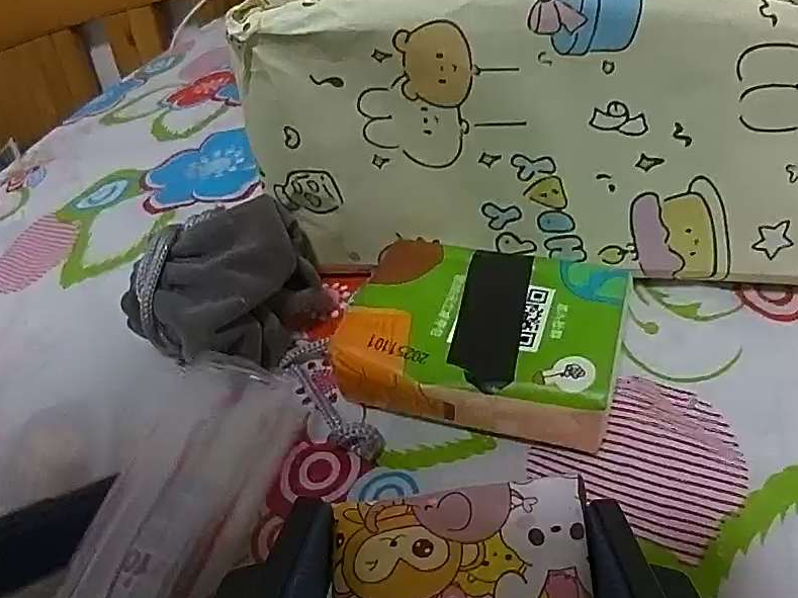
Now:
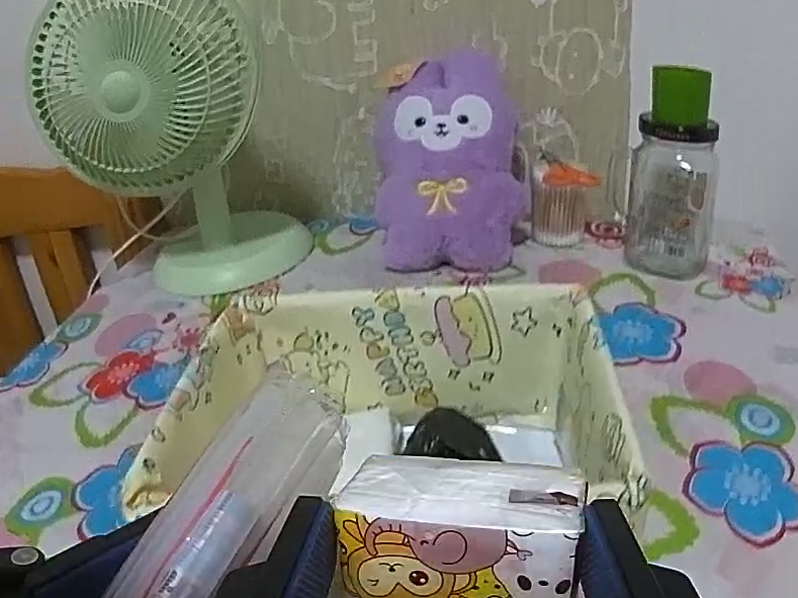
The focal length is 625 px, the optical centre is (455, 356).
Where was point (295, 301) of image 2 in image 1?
out of view
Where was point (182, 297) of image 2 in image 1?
hidden
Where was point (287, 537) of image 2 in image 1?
on the gripper
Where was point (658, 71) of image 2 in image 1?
out of view
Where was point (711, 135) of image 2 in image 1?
out of view
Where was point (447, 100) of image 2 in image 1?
out of view
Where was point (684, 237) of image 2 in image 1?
out of view
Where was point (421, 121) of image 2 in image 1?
out of view
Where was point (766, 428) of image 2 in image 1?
out of view
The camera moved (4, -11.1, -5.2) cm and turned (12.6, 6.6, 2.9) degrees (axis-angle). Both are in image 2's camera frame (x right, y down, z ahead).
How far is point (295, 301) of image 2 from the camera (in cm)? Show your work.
Same point in image 1: out of view, so can't triangulate
Estimated depth: about 33.1 cm
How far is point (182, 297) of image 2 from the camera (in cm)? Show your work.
Same point in image 1: hidden, so can't triangulate
Estimated depth: about 56.0 cm
